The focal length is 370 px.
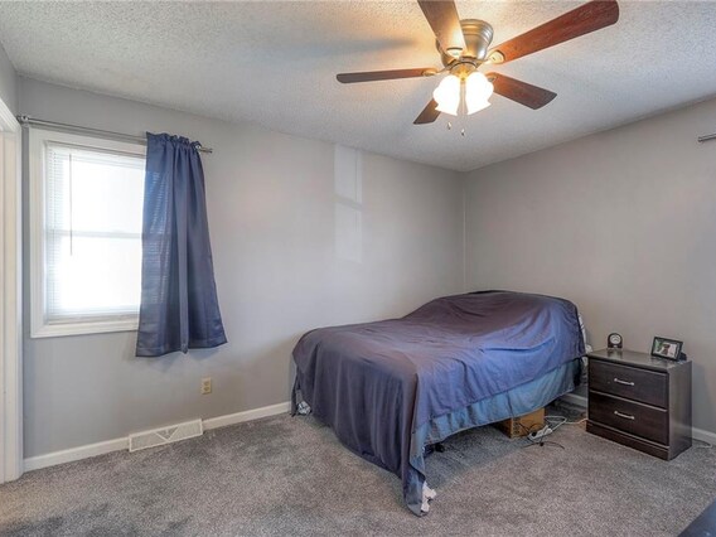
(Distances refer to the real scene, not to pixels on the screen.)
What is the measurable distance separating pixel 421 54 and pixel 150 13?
1.34 m

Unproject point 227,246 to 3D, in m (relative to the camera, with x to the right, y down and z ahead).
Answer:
(-1.03, -0.17, 2.97)

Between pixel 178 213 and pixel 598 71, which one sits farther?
pixel 178 213

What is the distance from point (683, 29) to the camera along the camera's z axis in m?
1.75

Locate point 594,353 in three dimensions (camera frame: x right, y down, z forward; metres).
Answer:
(1.81, 0.65, 2.74)

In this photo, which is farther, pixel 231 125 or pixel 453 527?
pixel 231 125

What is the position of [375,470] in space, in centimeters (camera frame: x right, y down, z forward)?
(11, 122, 223)

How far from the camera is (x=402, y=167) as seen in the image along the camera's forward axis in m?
3.92

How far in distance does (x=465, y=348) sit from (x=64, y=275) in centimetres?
265

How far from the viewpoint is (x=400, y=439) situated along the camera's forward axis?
1.97 meters

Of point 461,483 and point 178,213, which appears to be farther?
point 178,213

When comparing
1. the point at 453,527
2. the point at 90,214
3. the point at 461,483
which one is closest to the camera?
the point at 453,527

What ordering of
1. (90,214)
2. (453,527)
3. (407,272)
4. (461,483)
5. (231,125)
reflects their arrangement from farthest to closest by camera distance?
1. (407,272)
2. (231,125)
3. (90,214)
4. (461,483)
5. (453,527)

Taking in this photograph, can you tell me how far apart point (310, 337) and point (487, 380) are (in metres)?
1.41

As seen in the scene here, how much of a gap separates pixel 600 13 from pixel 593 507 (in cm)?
223

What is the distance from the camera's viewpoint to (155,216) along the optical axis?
2614mm

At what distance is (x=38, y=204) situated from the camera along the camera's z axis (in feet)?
7.73

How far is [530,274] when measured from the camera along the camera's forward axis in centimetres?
366

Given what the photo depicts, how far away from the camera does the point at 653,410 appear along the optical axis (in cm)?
232

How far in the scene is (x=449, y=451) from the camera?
2444 mm

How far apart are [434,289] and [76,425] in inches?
130

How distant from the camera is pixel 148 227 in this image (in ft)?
8.50

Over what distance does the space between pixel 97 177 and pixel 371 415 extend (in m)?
2.40
